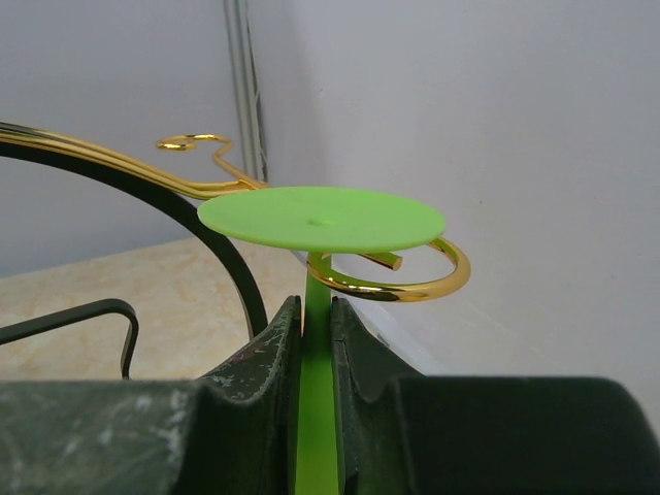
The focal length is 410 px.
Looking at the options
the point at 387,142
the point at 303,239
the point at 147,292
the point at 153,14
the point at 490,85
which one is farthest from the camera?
the point at 153,14

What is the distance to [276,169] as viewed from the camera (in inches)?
29.88

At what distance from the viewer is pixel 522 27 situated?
26.4cm

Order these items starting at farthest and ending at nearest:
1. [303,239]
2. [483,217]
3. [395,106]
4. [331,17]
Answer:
[331,17]
[395,106]
[483,217]
[303,239]

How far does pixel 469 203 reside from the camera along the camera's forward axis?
0.345 metres

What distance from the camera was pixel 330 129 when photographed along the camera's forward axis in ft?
1.762

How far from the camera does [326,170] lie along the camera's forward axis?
57.4cm

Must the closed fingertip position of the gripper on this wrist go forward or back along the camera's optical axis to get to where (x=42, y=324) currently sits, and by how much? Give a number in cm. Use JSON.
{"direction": "forward", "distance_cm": 2.6}

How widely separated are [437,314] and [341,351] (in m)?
0.342

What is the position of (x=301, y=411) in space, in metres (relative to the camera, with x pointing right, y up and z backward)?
(-0.008, -0.048, -0.120)

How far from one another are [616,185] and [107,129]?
2.387 feet

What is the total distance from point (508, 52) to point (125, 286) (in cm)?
56.7

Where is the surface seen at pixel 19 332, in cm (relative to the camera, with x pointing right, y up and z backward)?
(-13.3, -3.5, -17.1)

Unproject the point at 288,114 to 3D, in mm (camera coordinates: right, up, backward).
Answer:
(-67, 219, -649)

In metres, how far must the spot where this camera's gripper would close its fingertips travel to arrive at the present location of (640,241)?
0.200

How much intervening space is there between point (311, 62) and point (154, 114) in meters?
0.331

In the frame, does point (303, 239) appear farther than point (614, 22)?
No

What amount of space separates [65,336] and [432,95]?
49.9 cm

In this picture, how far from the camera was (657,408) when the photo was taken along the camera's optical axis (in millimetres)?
241

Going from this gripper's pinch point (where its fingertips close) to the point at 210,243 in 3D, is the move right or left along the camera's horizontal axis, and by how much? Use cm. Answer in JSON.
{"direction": "left", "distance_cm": 5.4}

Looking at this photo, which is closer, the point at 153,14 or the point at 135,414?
the point at 135,414

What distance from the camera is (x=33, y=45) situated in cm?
60.0

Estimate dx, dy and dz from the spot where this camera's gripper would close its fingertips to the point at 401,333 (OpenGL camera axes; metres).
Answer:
(0.088, -0.077, -0.327)

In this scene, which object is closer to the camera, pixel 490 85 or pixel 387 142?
pixel 490 85

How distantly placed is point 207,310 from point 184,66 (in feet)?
1.451

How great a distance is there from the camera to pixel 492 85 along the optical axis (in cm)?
29.6

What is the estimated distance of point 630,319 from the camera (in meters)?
0.243
